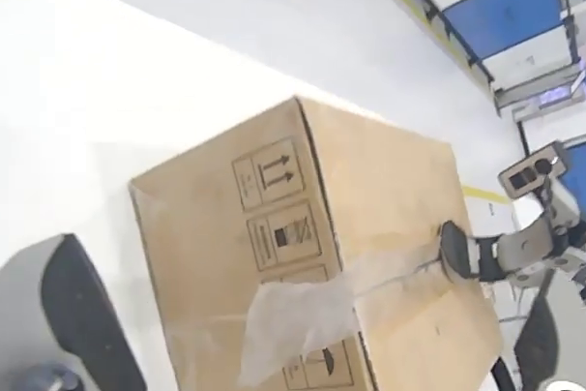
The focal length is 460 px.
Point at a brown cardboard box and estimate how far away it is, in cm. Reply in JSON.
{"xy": [326, 351], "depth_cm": 26.5}
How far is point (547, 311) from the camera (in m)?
0.106
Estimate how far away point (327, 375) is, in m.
0.266
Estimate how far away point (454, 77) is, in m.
4.235
